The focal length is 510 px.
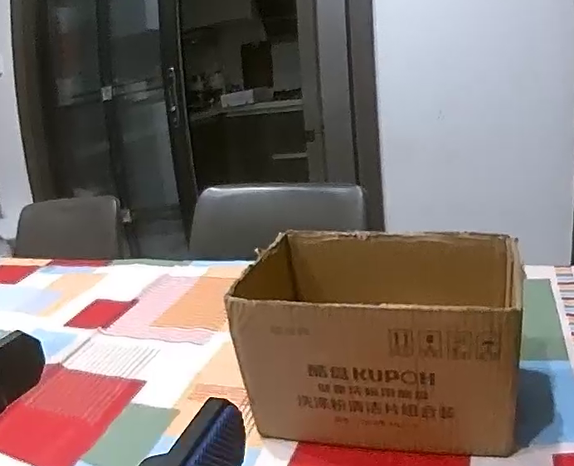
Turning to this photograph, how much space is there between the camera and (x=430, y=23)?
1355 millimetres

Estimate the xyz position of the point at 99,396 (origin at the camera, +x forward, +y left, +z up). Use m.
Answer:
(0.569, 0.235, -0.188)

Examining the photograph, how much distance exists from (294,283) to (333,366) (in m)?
0.166

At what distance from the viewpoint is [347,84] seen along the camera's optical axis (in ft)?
5.255

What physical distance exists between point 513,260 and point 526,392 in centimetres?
14.8

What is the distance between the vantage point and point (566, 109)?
50.86 inches

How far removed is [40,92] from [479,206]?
6.243 ft

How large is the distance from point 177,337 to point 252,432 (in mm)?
243

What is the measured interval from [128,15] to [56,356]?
1551 millimetres

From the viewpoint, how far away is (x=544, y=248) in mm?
1451

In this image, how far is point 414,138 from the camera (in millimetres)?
1490

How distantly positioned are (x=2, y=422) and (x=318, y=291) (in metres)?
0.431

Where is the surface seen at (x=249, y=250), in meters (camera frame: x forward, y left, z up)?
(0.970, 0.072, -0.033)

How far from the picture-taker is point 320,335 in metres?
0.389

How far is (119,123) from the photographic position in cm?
199.0

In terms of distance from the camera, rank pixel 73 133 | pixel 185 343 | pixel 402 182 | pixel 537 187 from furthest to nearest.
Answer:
pixel 73 133 → pixel 402 182 → pixel 537 187 → pixel 185 343

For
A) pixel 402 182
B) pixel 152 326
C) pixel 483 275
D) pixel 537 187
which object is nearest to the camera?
pixel 483 275

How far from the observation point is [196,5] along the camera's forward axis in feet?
12.602

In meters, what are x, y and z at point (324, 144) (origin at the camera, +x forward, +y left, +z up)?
(1.849, -0.131, 0.321)

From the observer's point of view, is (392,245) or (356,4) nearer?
(392,245)

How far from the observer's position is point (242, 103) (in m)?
3.676

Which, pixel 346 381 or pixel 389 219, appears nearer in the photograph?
pixel 346 381

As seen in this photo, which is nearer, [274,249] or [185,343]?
[274,249]
